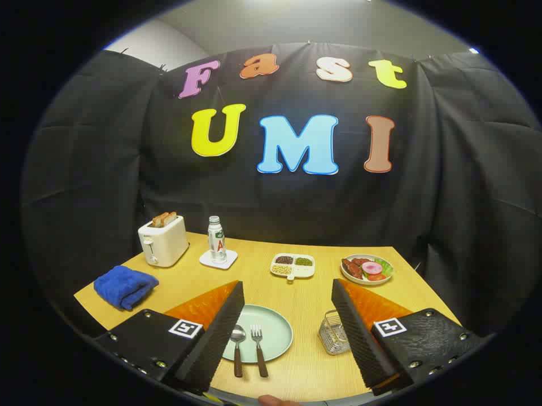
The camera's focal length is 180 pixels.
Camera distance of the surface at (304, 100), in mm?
Approx. 735mm.
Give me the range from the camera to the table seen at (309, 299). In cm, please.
Approx. 45.3cm.
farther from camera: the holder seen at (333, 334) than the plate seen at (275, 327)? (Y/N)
N.
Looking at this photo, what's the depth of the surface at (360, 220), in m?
Approx. 0.783m.
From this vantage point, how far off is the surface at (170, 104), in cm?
Approx. 86.7cm.
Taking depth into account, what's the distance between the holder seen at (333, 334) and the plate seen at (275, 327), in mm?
Approx. 159mm.
